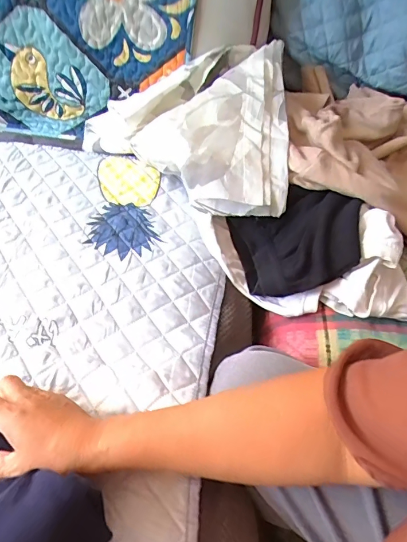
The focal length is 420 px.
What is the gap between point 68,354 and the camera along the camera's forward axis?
0.48 metres

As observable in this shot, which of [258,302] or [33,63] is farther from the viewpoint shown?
[33,63]

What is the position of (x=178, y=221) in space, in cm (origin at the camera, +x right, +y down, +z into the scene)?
(-3.8, -7.5, 63.0)

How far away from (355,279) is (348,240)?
0.165 ft

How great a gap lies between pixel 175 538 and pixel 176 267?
12.45 inches

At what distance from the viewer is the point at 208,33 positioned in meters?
0.80

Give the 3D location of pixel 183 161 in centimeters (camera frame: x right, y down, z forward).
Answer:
(-2.8, -15.7, 59.7)

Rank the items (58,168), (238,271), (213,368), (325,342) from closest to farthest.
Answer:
(213,368) → (325,342) → (238,271) → (58,168)

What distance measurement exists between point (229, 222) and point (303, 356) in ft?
0.71

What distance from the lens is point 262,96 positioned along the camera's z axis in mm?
639

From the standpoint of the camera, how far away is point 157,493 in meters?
0.39

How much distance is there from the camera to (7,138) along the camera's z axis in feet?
2.51

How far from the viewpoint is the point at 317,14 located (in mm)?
714

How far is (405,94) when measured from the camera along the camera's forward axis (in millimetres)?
759

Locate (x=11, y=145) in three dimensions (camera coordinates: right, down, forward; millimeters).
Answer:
(-344, -225, 751)

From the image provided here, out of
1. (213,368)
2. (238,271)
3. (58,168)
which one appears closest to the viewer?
(213,368)

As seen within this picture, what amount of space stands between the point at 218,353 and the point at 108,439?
179 mm

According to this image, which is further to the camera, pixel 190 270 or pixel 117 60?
pixel 117 60

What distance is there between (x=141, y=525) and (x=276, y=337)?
0.29 m

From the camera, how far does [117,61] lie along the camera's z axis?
0.74m

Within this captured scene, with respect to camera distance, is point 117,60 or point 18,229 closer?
point 18,229

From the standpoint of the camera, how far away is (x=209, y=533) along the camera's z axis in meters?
0.38

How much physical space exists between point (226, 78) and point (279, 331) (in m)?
0.41
